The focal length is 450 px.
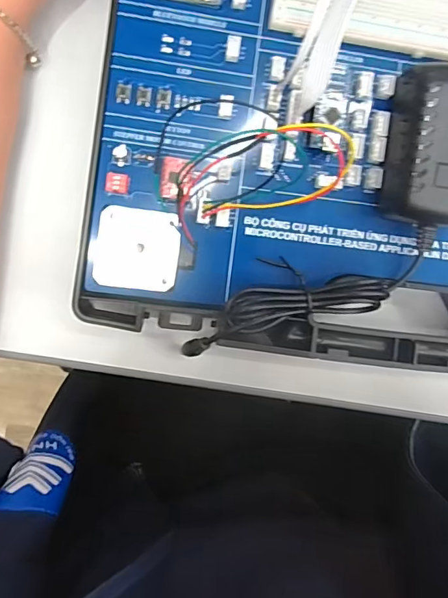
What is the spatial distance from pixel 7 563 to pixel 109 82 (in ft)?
0.723

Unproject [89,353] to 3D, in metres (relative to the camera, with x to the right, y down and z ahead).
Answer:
(-0.082, 0.032, 0.282)

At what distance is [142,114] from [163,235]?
65mm

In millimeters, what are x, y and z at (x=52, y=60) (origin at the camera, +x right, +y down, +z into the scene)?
(-102, -142, 254)

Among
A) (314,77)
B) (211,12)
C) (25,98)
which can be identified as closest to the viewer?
(314,77)

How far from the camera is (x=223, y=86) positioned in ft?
0.745

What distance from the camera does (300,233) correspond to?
242mm

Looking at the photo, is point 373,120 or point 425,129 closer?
point 425,129

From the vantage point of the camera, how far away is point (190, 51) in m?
0.222

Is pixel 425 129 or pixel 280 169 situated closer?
pixel 425 129

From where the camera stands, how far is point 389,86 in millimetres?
229

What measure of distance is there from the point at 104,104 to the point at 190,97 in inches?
1.77

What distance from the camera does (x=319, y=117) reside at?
0.221 metres

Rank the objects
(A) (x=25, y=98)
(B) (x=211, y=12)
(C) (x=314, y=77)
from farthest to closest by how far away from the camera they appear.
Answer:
(A) (x=25, y=98)
(B) (x=211, y=12)
(C) (x=314, y=77)

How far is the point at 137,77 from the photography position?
0.221 metres

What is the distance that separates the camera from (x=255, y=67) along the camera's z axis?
226 mm

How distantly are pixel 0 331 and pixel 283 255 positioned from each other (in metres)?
0.173

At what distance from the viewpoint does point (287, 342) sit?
0.849ft

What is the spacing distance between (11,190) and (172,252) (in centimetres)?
10.7

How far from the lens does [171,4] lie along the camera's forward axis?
0.714 feet

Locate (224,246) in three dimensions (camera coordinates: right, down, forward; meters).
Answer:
(0.001, -0.029, 0.241)

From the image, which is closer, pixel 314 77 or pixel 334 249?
pixel 314 77

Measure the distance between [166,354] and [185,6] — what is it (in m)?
0.199
